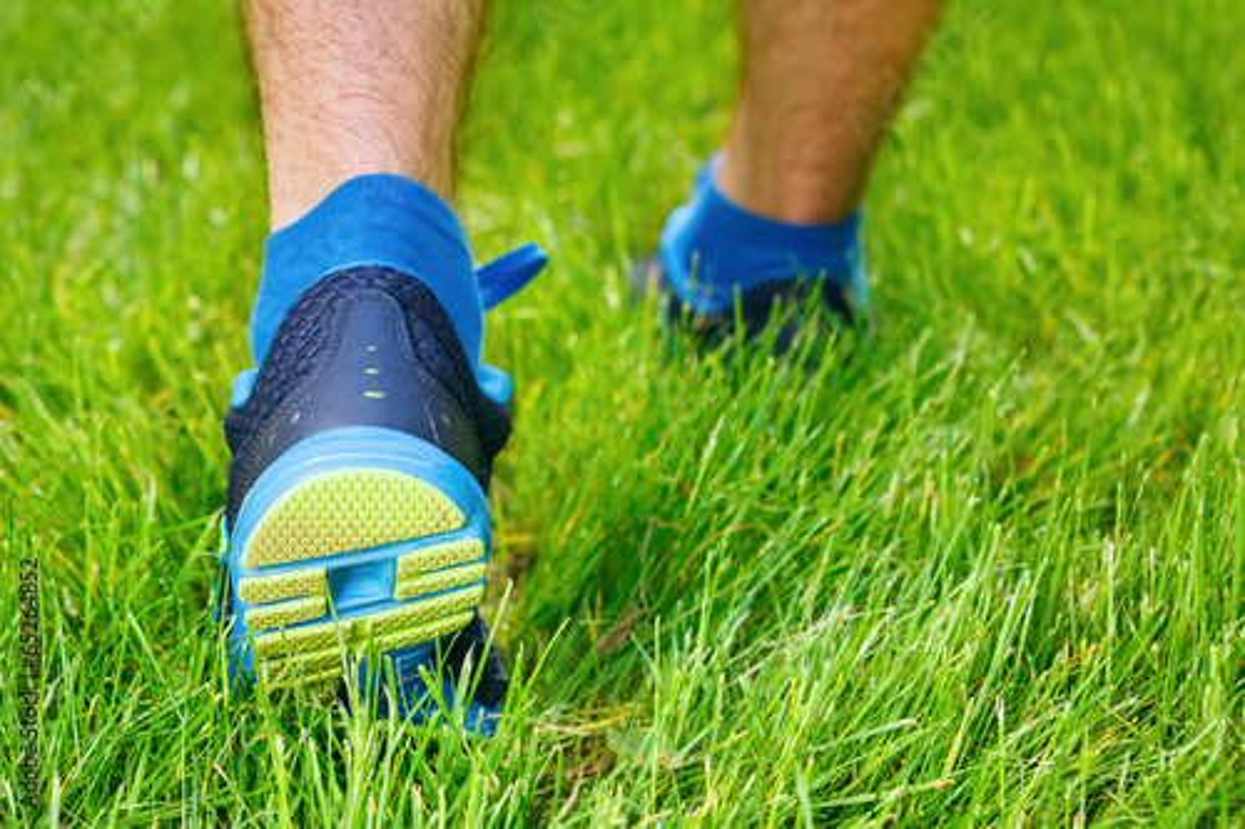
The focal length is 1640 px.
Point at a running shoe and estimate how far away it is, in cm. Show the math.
Location: (367, 499)
Endpoints: (352, 703), (382, 270)
Apparent size = √((382 − 352)² + (703 − 270)²) = 434 px
Real size ≈ 15.1 cm
Distance = focal length × real size / apparent size = 1640 × 15.1 / 434 = 57.1 cm
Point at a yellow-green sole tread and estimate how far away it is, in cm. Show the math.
Location: (367, 626)
Endpoints: (255, 651), (479, 601)
Apparent size = √((479 − 255)² + (651 − 601)²) = 230 px
Real size ≈ 7.9 cm
Distance = focal length × real size / apparent size = 1640 × 7.9 / 230 = 56.3 cm
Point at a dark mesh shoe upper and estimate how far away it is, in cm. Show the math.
Location: (327, 379)
Endpoints: (230, 409), (469, 364)
Apparent size = √((469 − 230)² + (409 − 364)²) = 243 px
Real size ≈ 8.8 cm
Distance = focal length × real size / apparent size = 1640 × 8.8 / 243 = 59.4 cm
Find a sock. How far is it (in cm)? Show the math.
Location: (372, 240)
Endpoints: (265, 260), (469, 250)
Apparent size = √((469 − 265)² + (260 − 250)²) = 204 px
Real size ≈ 7.7 cm
Distance = focal length × real size / apparent size = 1640 × 7.7 / 204 = 61.9 cm
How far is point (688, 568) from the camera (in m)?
0.700
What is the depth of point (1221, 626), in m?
0.627
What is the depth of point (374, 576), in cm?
56.2
